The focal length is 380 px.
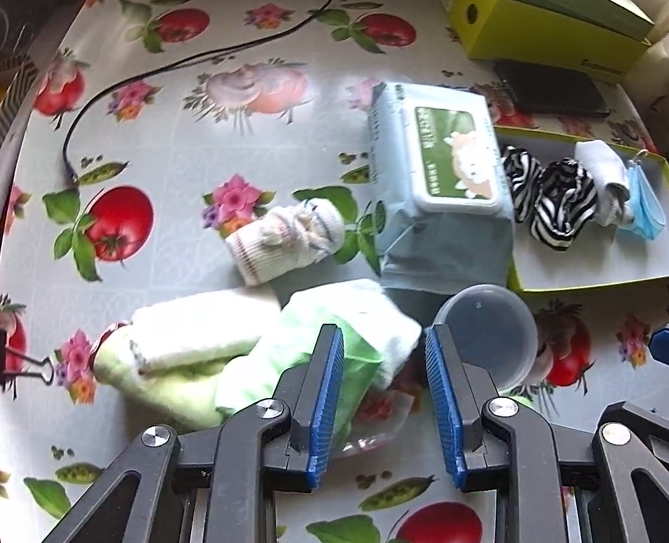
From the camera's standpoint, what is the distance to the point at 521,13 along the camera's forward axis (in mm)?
298

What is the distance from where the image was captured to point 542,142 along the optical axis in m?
0.312

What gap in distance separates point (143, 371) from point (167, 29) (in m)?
0.375

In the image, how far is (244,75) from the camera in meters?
0.331

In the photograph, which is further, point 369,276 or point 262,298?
point 369,276

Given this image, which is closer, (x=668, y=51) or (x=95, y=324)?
(x=95, y=324)

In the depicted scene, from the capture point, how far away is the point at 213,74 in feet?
1.080

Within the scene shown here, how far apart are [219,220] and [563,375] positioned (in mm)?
311

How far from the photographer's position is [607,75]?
15.12 inches

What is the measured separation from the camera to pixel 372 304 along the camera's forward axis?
0.236 meters

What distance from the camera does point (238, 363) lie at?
0.702 ft

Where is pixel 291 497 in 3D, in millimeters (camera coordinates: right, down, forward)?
(-34, 160, 233)

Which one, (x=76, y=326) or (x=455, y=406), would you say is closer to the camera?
(x=455, y=406)

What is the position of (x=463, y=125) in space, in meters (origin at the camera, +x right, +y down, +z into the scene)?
(0.095, -0.109, 0.255)

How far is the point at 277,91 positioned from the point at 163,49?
15.6 centimetres

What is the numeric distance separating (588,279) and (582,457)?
0.295 m

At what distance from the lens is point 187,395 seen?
0.666 ft
